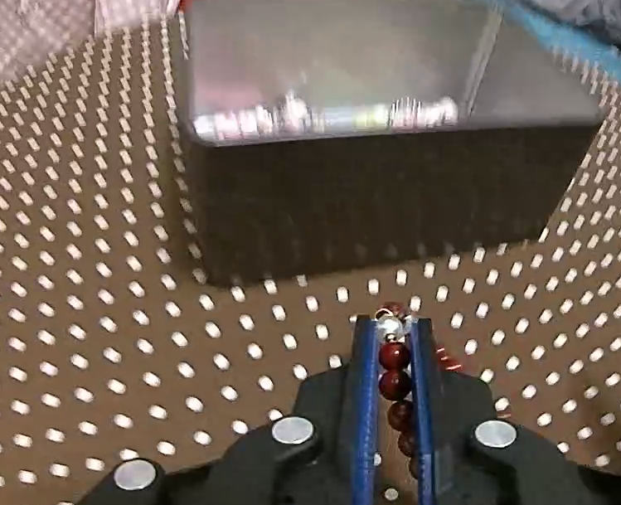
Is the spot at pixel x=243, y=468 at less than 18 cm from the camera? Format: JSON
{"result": true}
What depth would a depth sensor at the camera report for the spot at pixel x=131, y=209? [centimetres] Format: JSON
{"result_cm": 20.1}
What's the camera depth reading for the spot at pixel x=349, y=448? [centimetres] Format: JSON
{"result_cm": 8.1}
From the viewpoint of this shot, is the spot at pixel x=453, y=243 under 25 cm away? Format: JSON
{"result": true}
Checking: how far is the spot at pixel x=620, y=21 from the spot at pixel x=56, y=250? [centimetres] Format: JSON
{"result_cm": 120.5}
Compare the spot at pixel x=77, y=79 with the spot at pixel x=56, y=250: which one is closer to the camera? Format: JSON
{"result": "spot at pixel x=56, y=250"}
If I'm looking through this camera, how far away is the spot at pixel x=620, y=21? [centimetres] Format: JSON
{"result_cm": 92.4}
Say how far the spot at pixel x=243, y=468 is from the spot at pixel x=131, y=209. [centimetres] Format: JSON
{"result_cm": 14.9}
